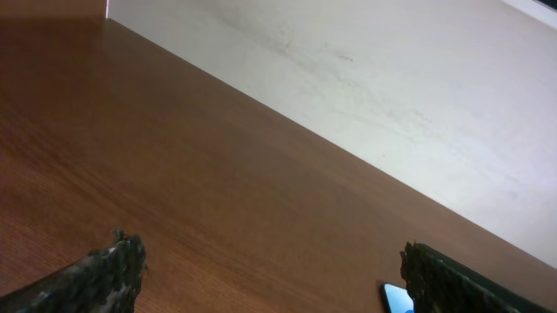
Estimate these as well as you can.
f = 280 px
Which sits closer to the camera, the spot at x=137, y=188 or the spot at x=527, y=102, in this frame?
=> It's the spot at x=137, y=188.
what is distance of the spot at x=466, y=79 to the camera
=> 51.9 cm, roughly.
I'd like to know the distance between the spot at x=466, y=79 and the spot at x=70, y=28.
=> 75.1 cm
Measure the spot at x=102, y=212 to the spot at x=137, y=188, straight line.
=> 4.8 cm
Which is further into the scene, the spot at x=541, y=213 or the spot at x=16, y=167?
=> I'd go with the spot at x=541, y=213.
